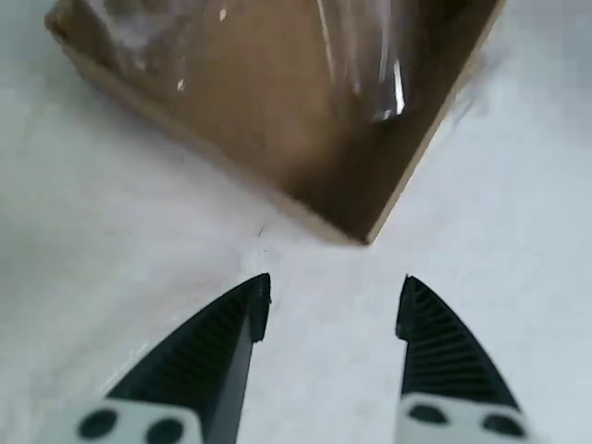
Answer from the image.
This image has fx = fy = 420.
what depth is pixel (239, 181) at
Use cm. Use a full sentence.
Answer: Relative to the camera, pixel (239, 181) sits at a depth of 22 cm.
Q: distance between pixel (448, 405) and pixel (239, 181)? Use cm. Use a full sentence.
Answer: Taking depth into account, pixel (448, 405) and pixel (239, 181) are 16 cm apart.
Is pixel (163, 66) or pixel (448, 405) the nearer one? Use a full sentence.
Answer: Comparing how far pixel (163, 66) and pixel (448, 405) are from the camera, the nearer is pixel (448, 405).
